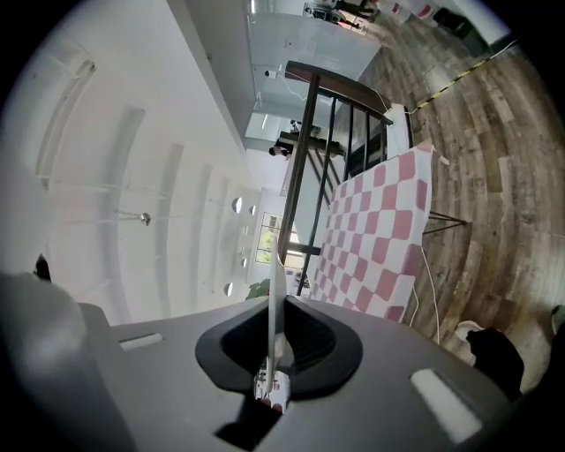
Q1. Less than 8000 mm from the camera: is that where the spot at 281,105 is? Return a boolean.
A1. True

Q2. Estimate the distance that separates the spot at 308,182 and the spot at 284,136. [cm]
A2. 99.2 cm

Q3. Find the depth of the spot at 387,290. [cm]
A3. 32.0 cm

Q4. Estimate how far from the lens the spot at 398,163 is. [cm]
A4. 34.0 cm

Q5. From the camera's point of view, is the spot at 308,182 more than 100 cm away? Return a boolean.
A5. True

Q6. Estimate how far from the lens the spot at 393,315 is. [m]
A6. 0.280 m

